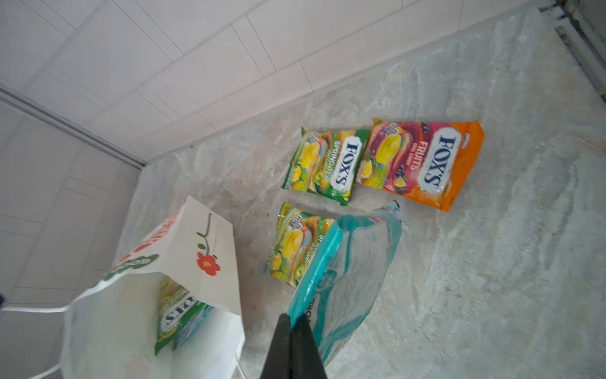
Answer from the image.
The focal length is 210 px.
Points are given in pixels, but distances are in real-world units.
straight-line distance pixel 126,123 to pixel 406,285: 0.85 meters
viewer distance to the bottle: not visible
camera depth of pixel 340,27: 0.42 meters
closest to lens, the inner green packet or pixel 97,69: the inner green packet
